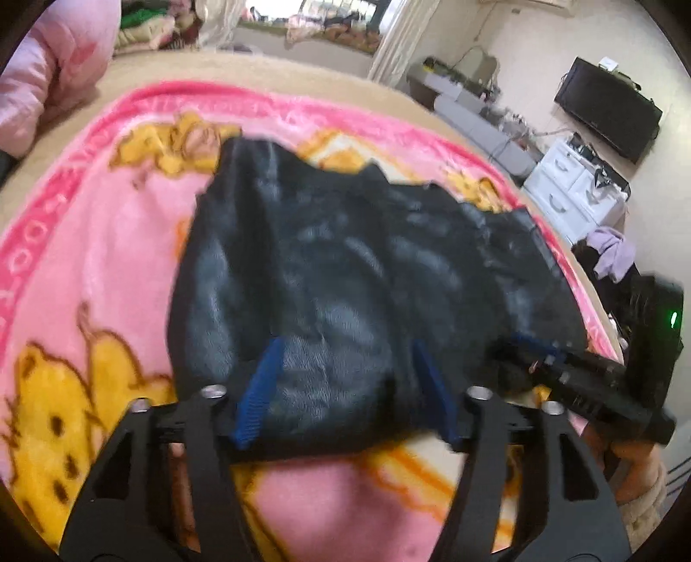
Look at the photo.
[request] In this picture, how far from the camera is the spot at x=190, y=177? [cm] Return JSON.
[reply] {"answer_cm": 24.5}
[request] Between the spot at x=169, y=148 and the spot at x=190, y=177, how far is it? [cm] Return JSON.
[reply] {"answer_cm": 8.8}
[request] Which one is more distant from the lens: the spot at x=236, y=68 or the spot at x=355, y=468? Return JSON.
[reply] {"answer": "spot at x=236, y=68"}
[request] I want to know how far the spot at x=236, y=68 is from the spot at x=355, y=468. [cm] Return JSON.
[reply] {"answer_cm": 114.5}
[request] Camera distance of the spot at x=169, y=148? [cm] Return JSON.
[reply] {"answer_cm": 26.8}
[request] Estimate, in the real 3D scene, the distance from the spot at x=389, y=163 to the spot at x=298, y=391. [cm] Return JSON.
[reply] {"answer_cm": 42.0}
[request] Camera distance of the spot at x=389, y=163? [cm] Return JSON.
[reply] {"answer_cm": 43.3}
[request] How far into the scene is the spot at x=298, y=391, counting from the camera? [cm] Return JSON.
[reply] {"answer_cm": 10.9}
